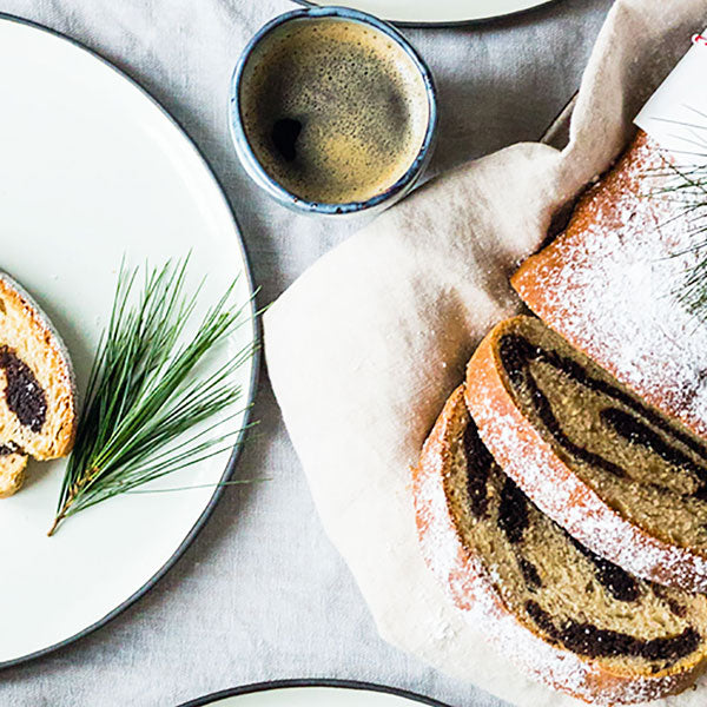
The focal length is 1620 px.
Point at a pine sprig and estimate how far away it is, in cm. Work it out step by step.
Position in the image: (152, 390)
Opposite edges: (51, 534), (202, 284)
Apparent span = √((202 − 51)² + (534 − 284)²) = 292 px
Real span ≈ 11.2 cm
Distance from the camera = focal length × real span ÷ apparent span = 1620 × 11.2 ÷ 292 = 62.1 cm
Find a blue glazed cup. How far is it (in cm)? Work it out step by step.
Position in the image: (281, 189)
Opposite edges: (257, 33), (396, 200)
Apparent span = √((396 − 257)² + (200 − 33)²) = 217 px
Real span ≈ 7.9 cm
Distance from the camera = focal length × real span ÷ apparent span = 1620 × 7.9 ÷ 217 = 59.0 cm
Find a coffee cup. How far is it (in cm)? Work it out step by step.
Position in the image: (334, 111)
Opposite edges: (263, 28), (402, 196)
Apparent span = √((402 − 263)² + (196 − 28)²) = 218 px
Real span ≈ 8.1 cm
Distance from the camera = focal length × real span ÷ apparent span = 1620 × 8.1 ÷ 218 = 60.2 cm
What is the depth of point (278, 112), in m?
0.60
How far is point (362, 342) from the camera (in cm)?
60.2
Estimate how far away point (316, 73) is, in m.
0.60
